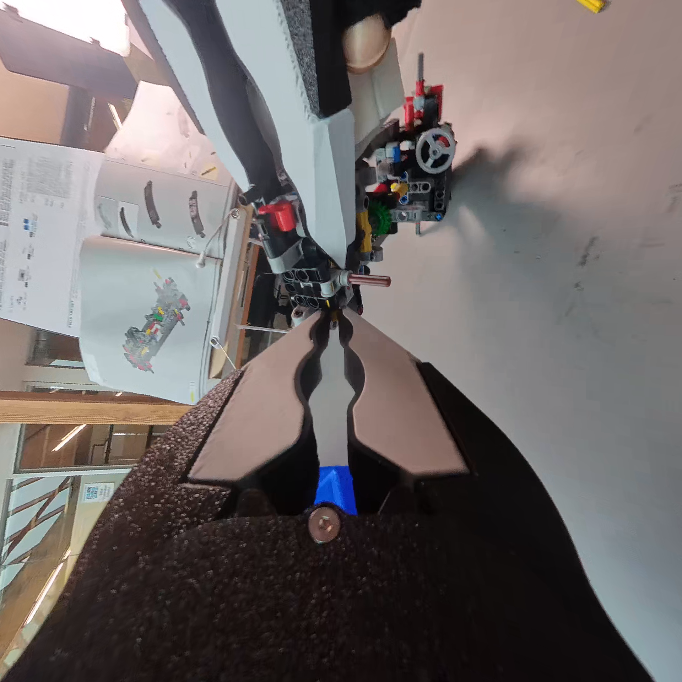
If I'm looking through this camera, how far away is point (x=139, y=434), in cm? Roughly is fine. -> approximately 427 cm
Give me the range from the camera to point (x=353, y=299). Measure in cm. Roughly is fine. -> approximately 16 cm
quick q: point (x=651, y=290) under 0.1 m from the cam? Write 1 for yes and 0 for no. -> 0
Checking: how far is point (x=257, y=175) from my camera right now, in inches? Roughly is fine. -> approximately 5 in
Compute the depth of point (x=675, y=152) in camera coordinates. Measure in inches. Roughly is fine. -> approximately 5 in
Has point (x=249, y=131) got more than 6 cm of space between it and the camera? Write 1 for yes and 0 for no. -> 1
